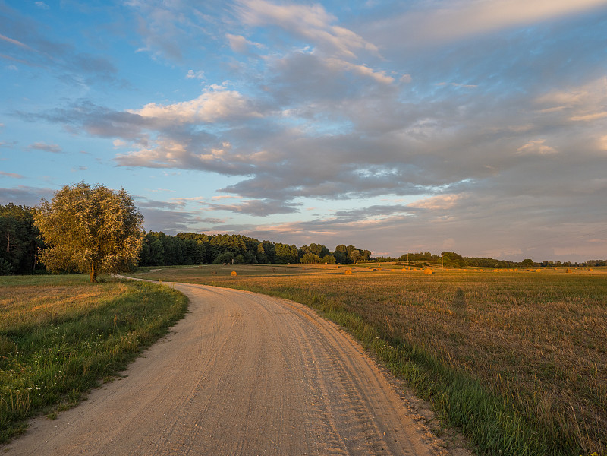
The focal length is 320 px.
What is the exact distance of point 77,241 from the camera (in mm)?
31547

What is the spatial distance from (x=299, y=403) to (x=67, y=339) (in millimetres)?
8198

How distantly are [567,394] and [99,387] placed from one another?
31.6ft

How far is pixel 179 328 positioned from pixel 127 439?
8039mm

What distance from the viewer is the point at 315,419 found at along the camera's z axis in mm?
4848

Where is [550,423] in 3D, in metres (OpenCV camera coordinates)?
(3.97, 3.14, 5.13)

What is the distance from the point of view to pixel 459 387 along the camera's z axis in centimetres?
621

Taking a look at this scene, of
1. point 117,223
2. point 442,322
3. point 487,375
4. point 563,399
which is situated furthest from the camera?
point 117,223

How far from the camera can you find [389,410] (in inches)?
206

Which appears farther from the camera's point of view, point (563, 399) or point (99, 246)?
point (99, 246)

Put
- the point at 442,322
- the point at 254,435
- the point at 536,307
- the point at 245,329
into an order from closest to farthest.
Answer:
the point at 254,435 < the point at 245,329 < the point at 442,322 < the point at 536,307

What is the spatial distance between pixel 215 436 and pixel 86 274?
61859 millimetres

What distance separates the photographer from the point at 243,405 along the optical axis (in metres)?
5.28

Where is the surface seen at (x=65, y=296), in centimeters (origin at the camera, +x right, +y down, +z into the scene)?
(-1550, 443, 2080)

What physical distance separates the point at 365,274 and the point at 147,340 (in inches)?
2362

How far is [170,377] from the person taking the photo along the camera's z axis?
671 centimetres

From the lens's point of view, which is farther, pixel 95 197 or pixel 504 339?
pixel 95 197

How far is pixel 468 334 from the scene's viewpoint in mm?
12297

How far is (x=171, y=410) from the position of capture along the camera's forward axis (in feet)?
16.9

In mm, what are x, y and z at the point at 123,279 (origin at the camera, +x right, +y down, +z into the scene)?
(-23012, 6540, 40750)

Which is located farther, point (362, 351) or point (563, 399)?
point (362, 351)

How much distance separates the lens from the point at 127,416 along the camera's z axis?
496cm

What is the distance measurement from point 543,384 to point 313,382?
544 cm
